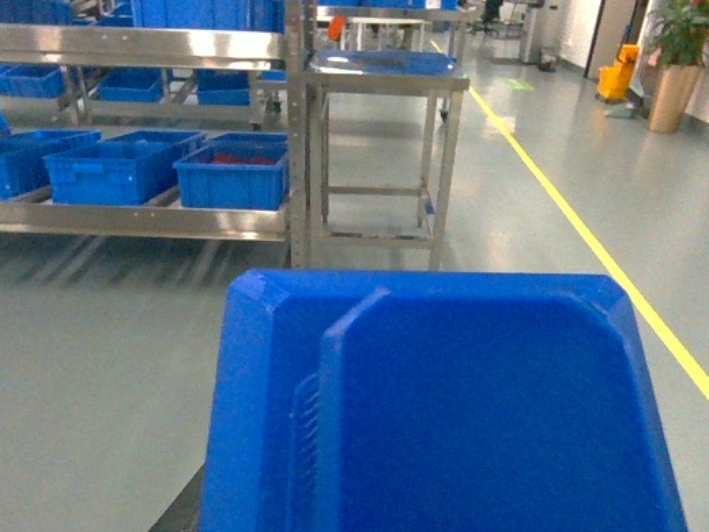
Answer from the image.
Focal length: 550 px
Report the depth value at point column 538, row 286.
2.6 in.
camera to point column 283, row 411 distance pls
2.5 in.
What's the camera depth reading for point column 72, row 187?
74.2 in.
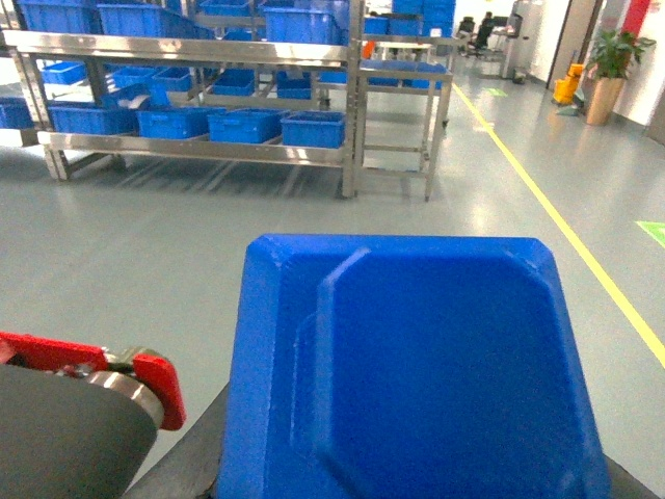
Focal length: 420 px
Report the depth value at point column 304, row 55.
85.7 in.
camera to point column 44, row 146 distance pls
101.1 in.
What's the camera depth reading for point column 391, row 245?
2.6 in.
